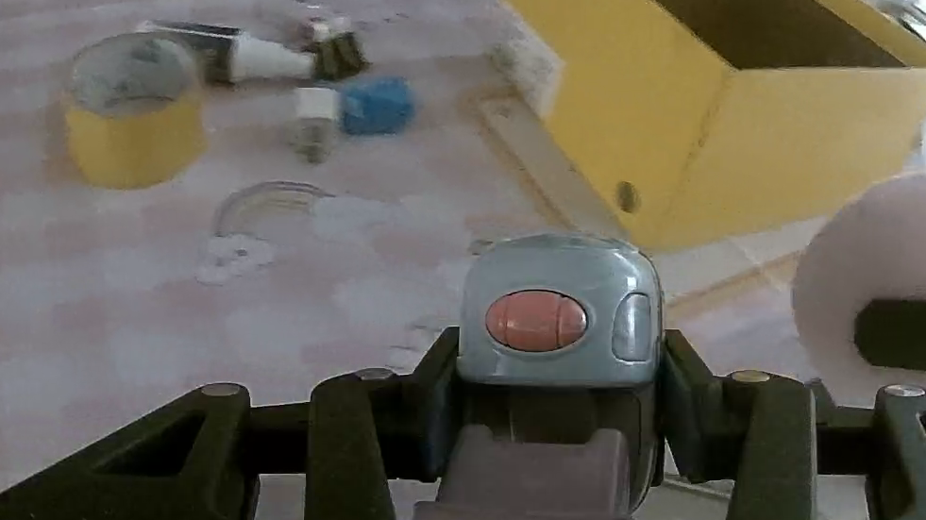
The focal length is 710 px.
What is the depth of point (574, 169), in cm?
42.4
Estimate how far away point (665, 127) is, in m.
0.351
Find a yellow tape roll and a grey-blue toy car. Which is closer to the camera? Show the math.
Yellow tape roll: pixel (133, 118), depth ~ 29.0 cm
Grey-blue toy car: pixel (560, 323), depth ~ 11.3 cm
Depths: 11.3 < 29.0
Closer to the camera: grey-blue toy car
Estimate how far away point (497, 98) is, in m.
0.463
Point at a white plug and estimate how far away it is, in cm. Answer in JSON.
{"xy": [316, 107], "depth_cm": 36.1}
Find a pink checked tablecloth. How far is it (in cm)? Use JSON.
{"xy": [67, 288], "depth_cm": 25.4}
